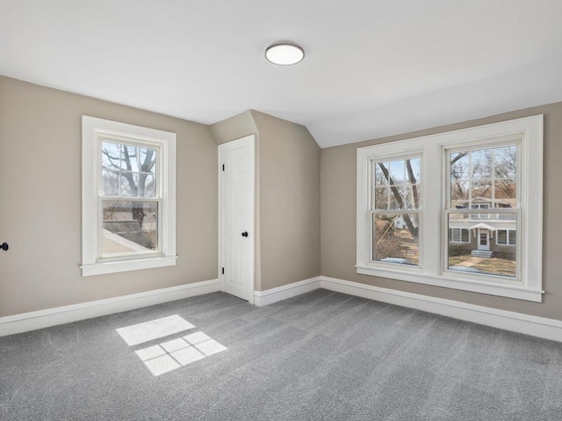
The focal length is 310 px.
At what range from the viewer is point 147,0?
1.88 meters

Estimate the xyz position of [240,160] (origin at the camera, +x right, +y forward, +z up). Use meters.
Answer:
(-0.54, 4.17, 0.68)

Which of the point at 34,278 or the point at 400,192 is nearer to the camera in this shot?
the point at 34,278

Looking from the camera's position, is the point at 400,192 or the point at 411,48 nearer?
the point at 411,48

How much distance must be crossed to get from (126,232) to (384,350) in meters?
3.12

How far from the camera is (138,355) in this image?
8.47 ft

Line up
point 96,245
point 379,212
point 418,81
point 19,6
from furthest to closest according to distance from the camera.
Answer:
point 379,212
point 96,245
point 418,81
point 19,6

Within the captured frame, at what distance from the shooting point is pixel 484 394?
6.55 feet

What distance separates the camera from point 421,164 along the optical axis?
12.3ft

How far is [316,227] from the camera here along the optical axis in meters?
4.70

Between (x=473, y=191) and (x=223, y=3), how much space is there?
309 cm

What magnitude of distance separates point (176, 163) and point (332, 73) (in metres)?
2.33

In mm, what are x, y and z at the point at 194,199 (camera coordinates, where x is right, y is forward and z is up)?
(-1175, 4260, 157)

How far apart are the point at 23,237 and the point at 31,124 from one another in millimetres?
1098

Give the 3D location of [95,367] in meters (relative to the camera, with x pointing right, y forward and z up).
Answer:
(-1.40, 2.40, -1.20)

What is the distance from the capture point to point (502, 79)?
2.74 meters

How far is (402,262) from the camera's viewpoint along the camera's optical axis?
13.0ft

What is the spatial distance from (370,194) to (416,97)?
4.62 ft

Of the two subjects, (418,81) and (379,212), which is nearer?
(418,81)

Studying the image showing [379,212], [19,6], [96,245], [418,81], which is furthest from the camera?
[379,212]

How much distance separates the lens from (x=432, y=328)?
310 cm

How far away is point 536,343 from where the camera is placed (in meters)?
2.72

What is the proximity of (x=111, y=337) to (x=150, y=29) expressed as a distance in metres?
2.64
